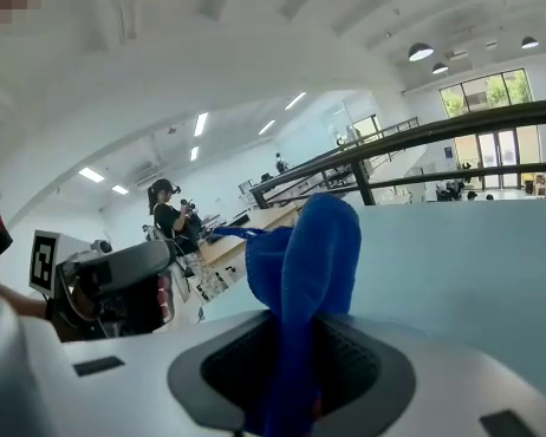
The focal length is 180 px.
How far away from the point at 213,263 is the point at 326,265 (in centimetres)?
108.2

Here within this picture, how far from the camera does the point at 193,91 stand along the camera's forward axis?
1.830 m

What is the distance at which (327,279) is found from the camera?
97 millimetres

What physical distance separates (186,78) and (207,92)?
0.351m

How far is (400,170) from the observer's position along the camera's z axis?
381.4cm

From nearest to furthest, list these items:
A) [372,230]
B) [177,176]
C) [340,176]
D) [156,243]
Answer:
[156,243], [372,230], [340,176], [177,176]

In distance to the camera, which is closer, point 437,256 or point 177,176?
point 437,256

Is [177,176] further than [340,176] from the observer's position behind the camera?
Yes

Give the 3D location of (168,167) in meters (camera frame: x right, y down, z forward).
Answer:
(-3.131, -1.520, 4.841)

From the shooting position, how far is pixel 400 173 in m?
3.781

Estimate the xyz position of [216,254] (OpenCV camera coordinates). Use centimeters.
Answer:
(-37.8, 24.0, 115.8)

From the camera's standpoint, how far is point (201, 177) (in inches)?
208.16

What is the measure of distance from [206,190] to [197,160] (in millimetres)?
982

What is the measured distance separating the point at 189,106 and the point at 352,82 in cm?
361.6

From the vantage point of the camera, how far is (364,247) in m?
0.487

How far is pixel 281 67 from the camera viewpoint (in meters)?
2.420

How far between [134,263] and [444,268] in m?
0.500

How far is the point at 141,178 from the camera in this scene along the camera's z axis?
4573 mm

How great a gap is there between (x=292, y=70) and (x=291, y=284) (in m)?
3.554

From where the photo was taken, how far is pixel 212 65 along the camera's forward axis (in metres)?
1.938

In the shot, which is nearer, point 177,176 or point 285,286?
point 285,286

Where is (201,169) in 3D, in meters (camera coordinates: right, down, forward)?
(-2.227, -1.512, 5.256)

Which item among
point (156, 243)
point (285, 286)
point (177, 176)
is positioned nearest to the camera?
point (285, 286)
